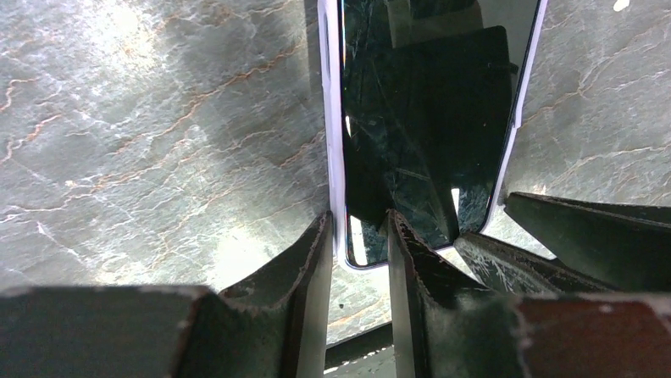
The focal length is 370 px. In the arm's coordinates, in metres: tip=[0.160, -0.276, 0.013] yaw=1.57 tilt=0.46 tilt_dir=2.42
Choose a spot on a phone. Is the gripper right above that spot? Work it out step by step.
Phone: at (429, 32)
Where the gripper would land: (360, 221)
Offset right in the image: about 0.023 m
Offset up in the image: about 0.072 m
Image right, in the arm's axes = (cos(yaw), sin(yaw)) = (cos(1.57), sin(1.57)) = (0.001, 1.000)
Image up, in the arm's axes = (-sin(yaw), cos(yaw)) = (-1.000, 0.001)
Move = offset right * image right + offset up * image up = 0.023 * (0.001, 1.000) + 0.072 * (-1.000, 0.001) = (-0.072, 0.023) m
New position = tip + move = (0.160, -0.276) + (-0.072, 0.023) = (0.088, -0.253) m
Distance to move = sqrt((-0.072)^2 + 0.023^2) = 0.076 m
Lined up (within 0.02 m)? 0.076 >= 0.02, so no
